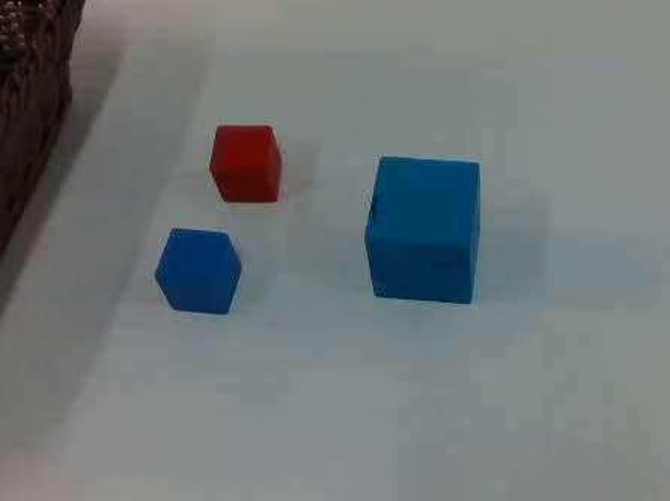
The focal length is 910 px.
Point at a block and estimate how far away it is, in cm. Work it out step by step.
Position in the image: (425, 203)
Edges: (417, 298), (427, 160)
Size in the image = sqrt((427 - 417)^2 + (298 - 160)^2) = 138 px
Actual size ≈ 6.7 cm
Depth = focal length * actual size / size in the image = 910 * 6.7 / 138 = 44.2 cm
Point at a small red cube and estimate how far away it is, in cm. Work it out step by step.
Position in the image: (244, 160)
Edges: (245, 127), (245, 202)
Size in the image = 202 - 127 = 75 px
Actual size ≈ 3.9 cm
Depth = focal length * actual size / size in the image = 910 * 3.9 / 75 = 47.3 cm
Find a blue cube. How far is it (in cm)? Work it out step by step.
Position in the image: (197, 271)
Edges: (159, 266), (238, 275)
Size in the image = sqrt((238 - 159)^2 + (275 - 266)^2) = 80 px
Actual size ≈ 3.8 cm
Depth = focal length * actual size / size in the image = 910 * 3.8 / 80 = 43.2 cm
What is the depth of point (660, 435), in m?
0.403
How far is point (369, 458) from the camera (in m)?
0.398
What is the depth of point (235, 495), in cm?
38.8
